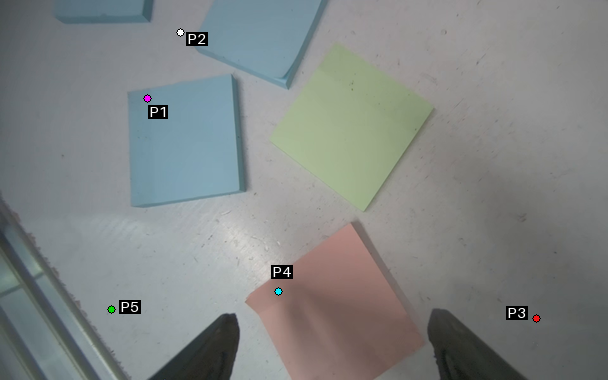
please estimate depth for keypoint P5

Depth: 0.144 metres.

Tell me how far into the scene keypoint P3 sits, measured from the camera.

That's 0.123 metres.

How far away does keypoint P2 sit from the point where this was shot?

Depth: 0.164 metres.

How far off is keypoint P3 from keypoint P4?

Estimated: 0.153 metres.

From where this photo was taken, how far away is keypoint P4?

Its depth is about 0.133 metres.

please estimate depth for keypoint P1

Estimated at 0.154 metres.

